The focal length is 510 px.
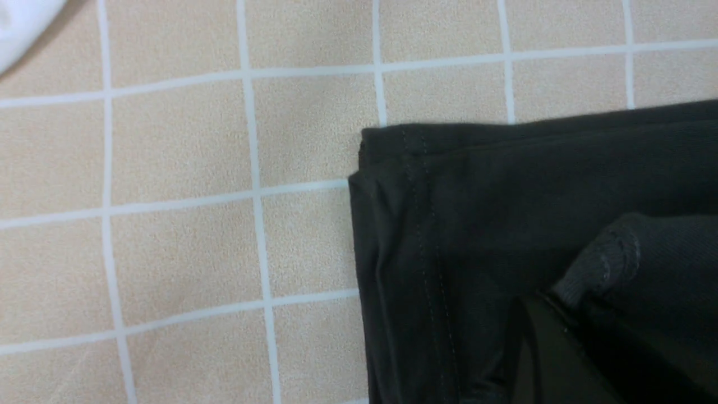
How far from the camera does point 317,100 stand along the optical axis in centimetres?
16.8

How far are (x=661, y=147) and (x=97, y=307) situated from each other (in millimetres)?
195

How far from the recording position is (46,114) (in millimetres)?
159

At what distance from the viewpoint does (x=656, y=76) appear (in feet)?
0.601

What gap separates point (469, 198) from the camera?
16.9cm

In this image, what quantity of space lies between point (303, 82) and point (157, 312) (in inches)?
3.48

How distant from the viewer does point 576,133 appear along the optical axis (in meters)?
0.176

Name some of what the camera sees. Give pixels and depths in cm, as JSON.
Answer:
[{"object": "shirt", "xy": [476, 185], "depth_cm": 16.9}]

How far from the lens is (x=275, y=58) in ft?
0.542

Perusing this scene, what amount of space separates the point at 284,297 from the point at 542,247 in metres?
0.088

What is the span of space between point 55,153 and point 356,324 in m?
0.110

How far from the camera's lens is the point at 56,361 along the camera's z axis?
0.161 metres

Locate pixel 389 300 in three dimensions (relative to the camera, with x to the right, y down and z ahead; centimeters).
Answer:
(0.9, 3.0, 16.6)

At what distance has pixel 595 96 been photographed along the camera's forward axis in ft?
0.594

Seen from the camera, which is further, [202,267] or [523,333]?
[202,267]

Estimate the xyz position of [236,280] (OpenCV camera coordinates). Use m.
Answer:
(-0.041, 0.024, 0.167)

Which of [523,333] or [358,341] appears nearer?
[523,333]
